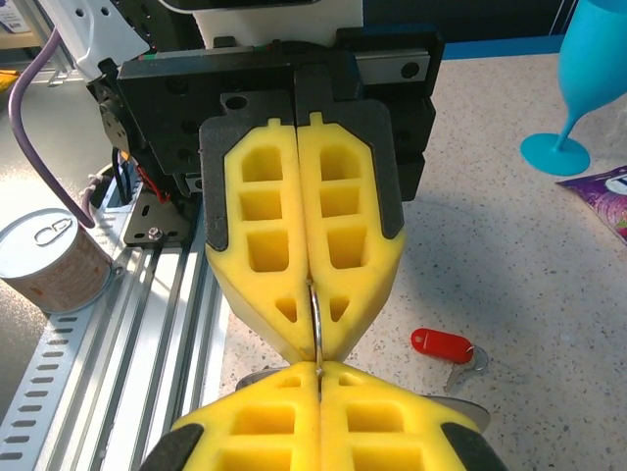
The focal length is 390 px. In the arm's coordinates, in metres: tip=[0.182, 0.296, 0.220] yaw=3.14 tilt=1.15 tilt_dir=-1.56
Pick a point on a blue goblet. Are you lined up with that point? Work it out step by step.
Blue goblet: pixel (593, 54)
Going straight down, the gripper lands at: (320, 382)
Offset right in the picture ≈ 0.238 m
Offset up in the picture ≈ 0.299 m
Picture right, in the arm's axes = (cos(yaw), sin(yaw)) = (cos(3.14), sin(3.14)) = (-1.000, 0.002)
Picture up, in the arm's axes = (-sin(yaw), cos(yaw)) = (-0.002, -1.000)
Move = offset right × picture right + offset up × picture up = 0.238 × (-1.000, 0.002) + 0.299 × (-0.002, -1.000) = (-0.239, -0.299) m
New position = tip + move = (0.182, 0.296) + (-0.239, -0.299) = (-0.057, -0.003) m
Length of the move = √((-0.239)² + (-0.299)²) = 0.383 m
Lined up (within 0.02 m)? 0.383 ≥ 0.02, so no
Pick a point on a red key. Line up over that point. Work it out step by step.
Red key: pixel (445, 345)
Going straight down, the gripper lands at: (320, 382)
Offset right in the picture ≈ 0.095 m
Offset up in the picture ≈ 0.096 m
Picture right, in the arm's axes = (cos(yaw), sin(yaw)) = (cos(3.14), sin(3.14)) = (-1.000, 0.002)
Picture up, in the arm's axes = (-sin(yaw), cos(yaw)) = (-0.002, -1.000)
Move = offset right × picture right + offset up × picture up = 0.095 × (-1.000, 0.002) + 0.096 × (-0.002, -1.000) = (-0.095, -0.096) m
New position = tip + move = (0.182, 0.296) + (-0.095, -0.096) = (0.087, 0.200) m
Length of the move = √((-0.095)² + (-0.096)²) = 0.135 m
Lined up to begin with (within 0.02 m)? 0.135 ≥ 0.02, so no
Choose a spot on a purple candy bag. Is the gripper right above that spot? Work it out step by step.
Purple candy bag: pixel (603, 190)
Going straight down, the gripper lands at: (320, 382)
Offset right in the picture ≈ 0.279 m
Offset up in the picture ≈ 0.243 m
Picture right, in the arm's axes = (cos(yaw), sin(yaw)) = (cos(3.14), sin(3.14)) = (-1.000, 0.002)
Picture up, in the arm's axes = (-sin(yaw), cos(yaw)) = (-0.002, -1.000)
Move = offset right × picture right + offset up × picture up = 0.279 × (-1.000, 0.002) + 0.243 × (-0.002, -1.000) = (-0.279, -0.242) m
New position = tip + move = (0.182, 0.296) + (-0.279, -0.242) = (-0.097, 0.054) m
Length of the move = √((-0.279)² + (-0.242)²) = 0.369 m
Lined up (within 0.02 m)? 0.369 ≥ 0.02, so no
